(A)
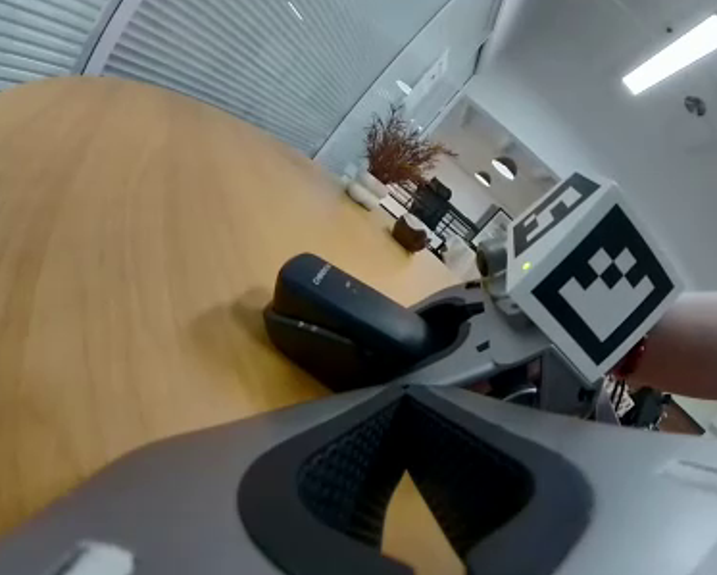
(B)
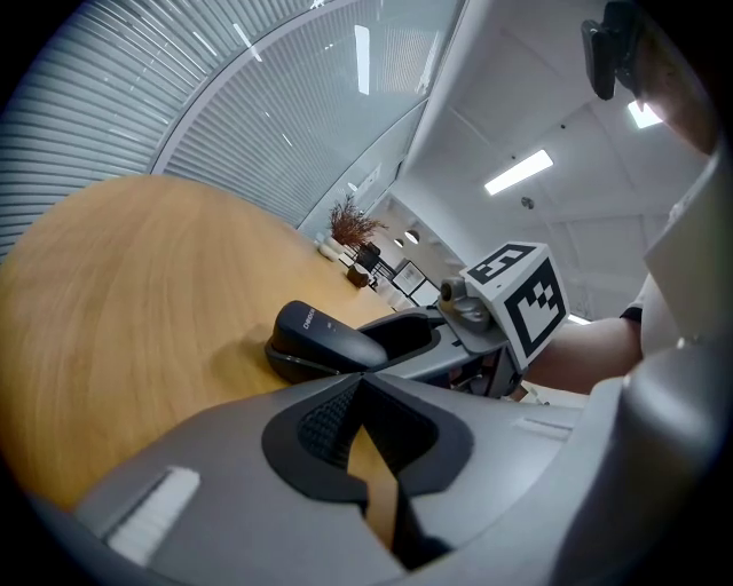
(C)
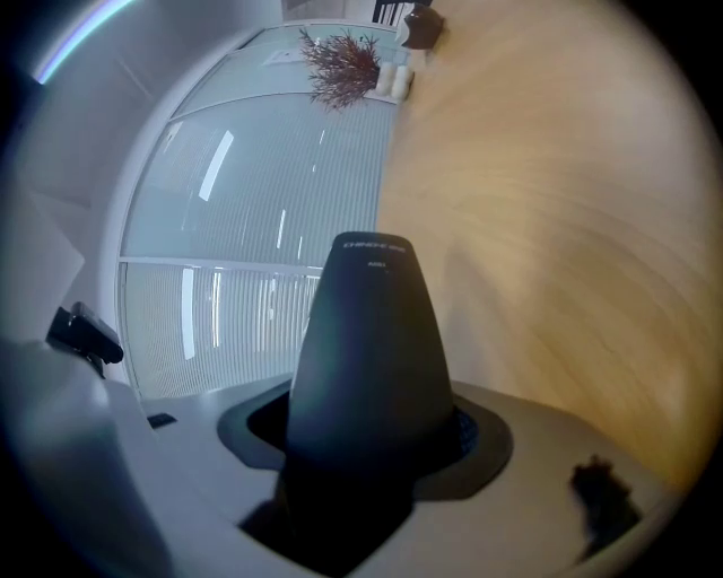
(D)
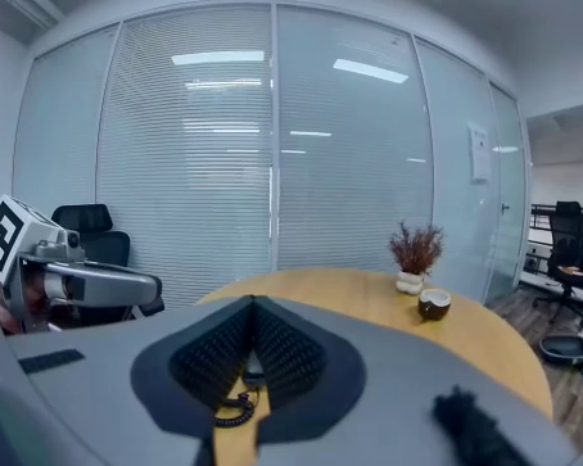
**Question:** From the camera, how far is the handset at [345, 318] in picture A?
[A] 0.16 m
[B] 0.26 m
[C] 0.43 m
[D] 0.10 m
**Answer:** [A]

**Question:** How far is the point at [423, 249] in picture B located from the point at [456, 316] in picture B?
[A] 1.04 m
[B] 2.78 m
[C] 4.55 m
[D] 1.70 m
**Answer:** [C]

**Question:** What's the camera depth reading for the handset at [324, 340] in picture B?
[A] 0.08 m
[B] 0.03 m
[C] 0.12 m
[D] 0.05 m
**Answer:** [C]

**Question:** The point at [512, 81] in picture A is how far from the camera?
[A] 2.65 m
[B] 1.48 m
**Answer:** [A]

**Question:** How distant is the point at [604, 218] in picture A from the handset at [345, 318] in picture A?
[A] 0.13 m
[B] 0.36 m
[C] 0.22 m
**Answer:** [A]

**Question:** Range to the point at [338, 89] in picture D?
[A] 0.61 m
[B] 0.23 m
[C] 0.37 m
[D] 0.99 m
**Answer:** [D]

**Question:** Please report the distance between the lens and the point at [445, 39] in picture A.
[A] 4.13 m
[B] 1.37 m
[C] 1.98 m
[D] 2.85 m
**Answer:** [B]

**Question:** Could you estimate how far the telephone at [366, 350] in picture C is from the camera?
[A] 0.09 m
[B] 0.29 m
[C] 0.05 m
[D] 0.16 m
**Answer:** [A]

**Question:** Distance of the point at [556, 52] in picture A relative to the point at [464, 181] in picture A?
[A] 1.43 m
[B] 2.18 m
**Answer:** [B]

